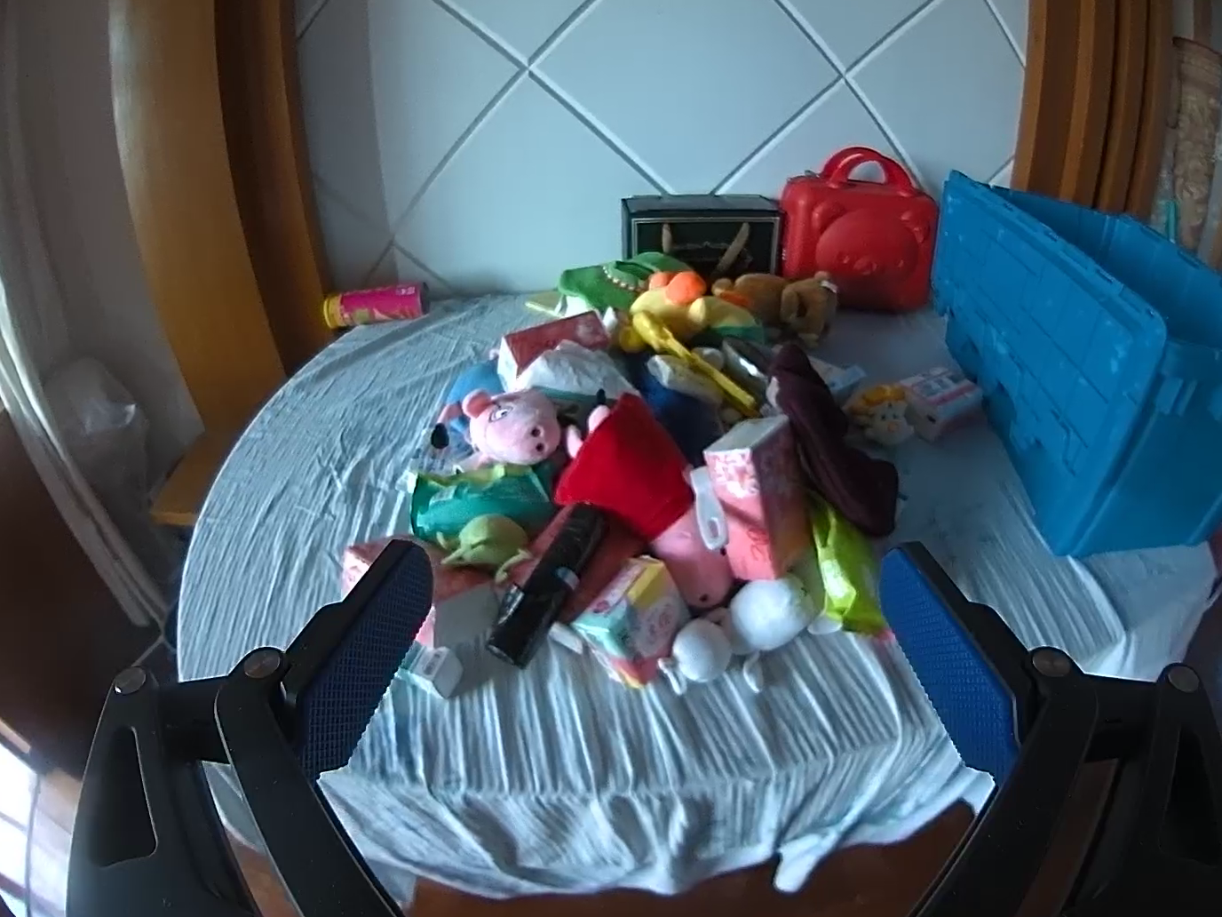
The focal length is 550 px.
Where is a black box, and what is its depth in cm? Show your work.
Pixel: (714, 234)
Edge pixels: (622, 238), (780, 238)
Size in pixels = 780 − 622 = 158 px
True size ≈ 27.4 cm
Distance from the camera = focal length × true size / size in pixels = 550 × 27.4 / 158 = 95.4 cm
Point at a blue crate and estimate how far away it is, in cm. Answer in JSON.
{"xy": [1099, 394], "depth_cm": 36.9}
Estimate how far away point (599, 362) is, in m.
0.574
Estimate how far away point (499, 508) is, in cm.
48.1
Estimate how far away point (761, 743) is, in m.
0.345
